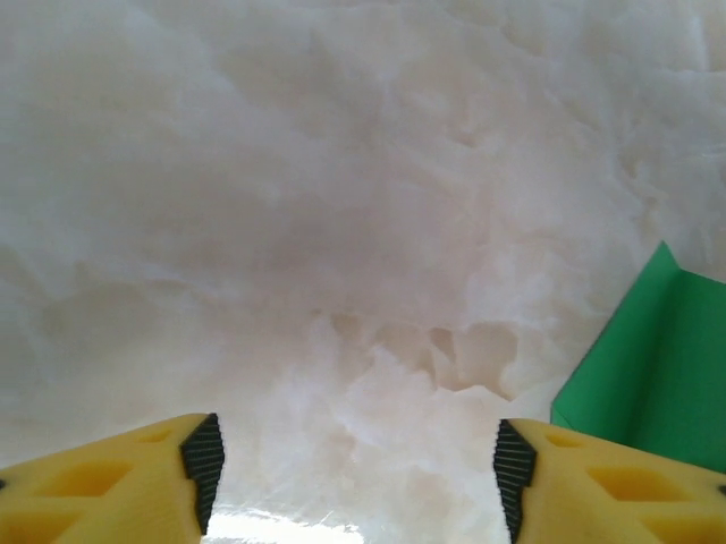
Measured left/right from the fingertips, the green paper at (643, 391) sits 12.5 cm to the right.
The green paper sits 19.3 cm from the camera.
